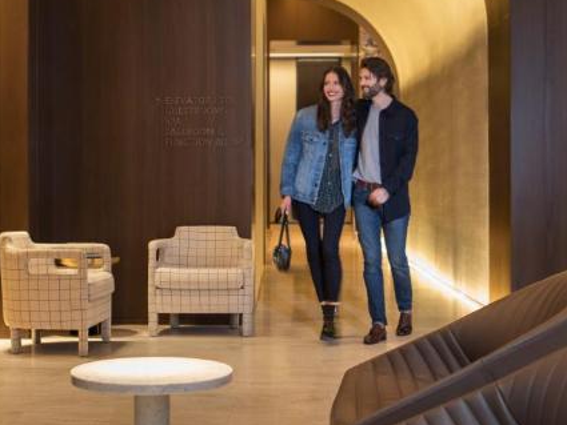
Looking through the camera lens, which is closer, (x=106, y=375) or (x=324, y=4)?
(x=106, y=375)

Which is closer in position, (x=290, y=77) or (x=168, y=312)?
(x=168, y=312)

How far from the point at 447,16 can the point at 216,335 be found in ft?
15.6

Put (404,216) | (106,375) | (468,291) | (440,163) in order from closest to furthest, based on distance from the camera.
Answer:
(106,375) < (404,216) < (468,291) < (440,163)

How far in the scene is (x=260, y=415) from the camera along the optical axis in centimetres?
489

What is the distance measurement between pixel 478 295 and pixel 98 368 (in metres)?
6.18

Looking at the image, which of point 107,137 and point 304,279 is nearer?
point 107,137

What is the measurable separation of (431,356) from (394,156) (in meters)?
3.04

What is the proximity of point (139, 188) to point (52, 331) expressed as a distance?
123 cm

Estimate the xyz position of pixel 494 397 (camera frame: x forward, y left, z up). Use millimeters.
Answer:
(2796, -556, -488)

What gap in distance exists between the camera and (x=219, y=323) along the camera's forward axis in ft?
25.0

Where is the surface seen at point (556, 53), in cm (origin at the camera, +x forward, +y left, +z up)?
(760, -199, 116)

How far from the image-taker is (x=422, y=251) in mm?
13452

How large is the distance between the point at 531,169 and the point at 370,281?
164 centimetres

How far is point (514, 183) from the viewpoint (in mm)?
7594

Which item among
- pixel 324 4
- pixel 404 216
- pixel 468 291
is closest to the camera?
pixel 404 216

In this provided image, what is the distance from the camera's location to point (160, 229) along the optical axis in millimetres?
7618

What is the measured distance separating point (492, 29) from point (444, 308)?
2.35 meters

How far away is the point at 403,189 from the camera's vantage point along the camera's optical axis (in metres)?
6.79

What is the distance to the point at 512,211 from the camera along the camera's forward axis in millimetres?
7575

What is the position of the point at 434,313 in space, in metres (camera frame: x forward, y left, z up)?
(8.42, -1.20, -0.81)

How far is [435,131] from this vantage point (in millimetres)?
12007

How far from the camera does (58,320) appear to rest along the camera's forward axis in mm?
6462
